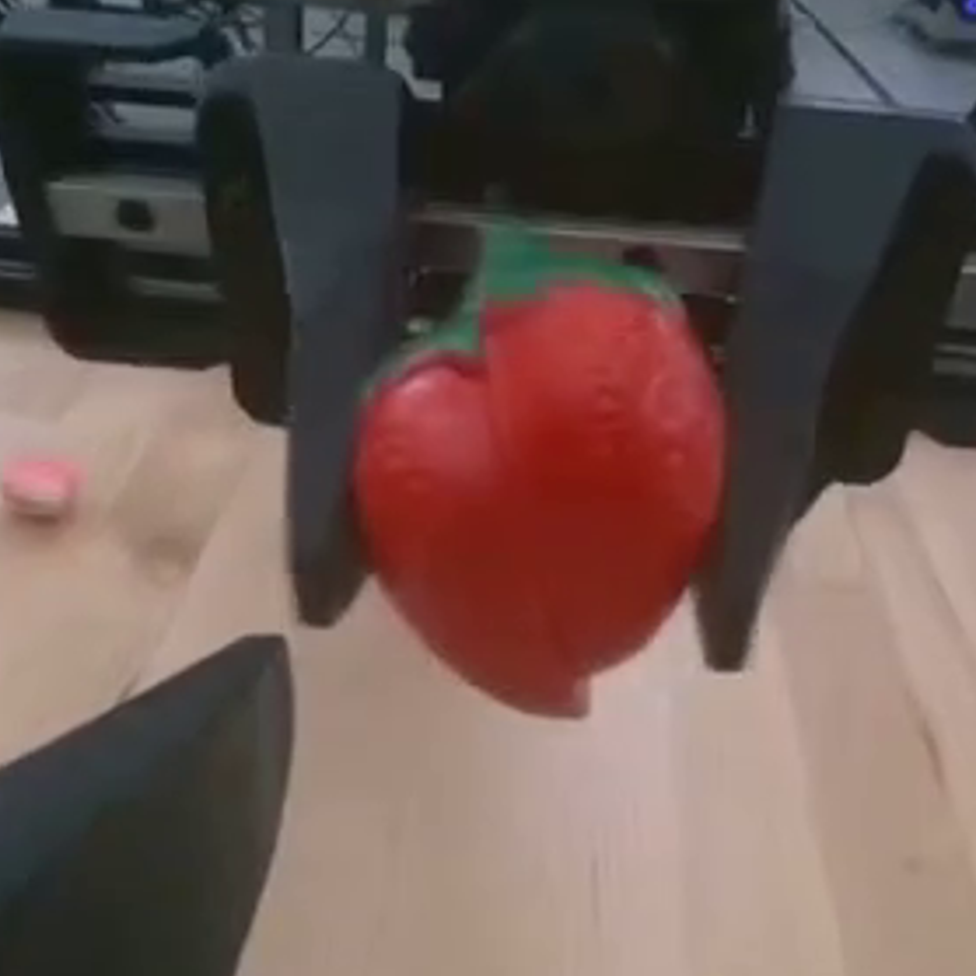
A gripper closing on the strawberry @ (536, 501) needs an opening of about 39 mm.
The strawberry @ (536, 501) sits 116 mm from the camera.
